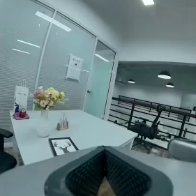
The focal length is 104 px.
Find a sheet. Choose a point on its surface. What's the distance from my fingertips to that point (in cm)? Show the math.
Where the fingertips would meet: at (110, 141), depth ≈ 11.0 cm
Sheet: at (74, 65), depth ≈ 201.8 cm
Ahead = object depth − fingertip depth = 201.8 − 11.0 = 190.8 cm
Right of the fingertips ≈ -59.2 cm
Down from the fingertips ≈ -59.5 cm
Distance = √(ahead² + right² + down²) = √(190.8² + (-59.2)² + (-59.5)²) = 208.4 cm
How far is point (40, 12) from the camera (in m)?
1.293
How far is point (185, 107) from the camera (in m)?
5.032
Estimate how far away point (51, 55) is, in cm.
162.9
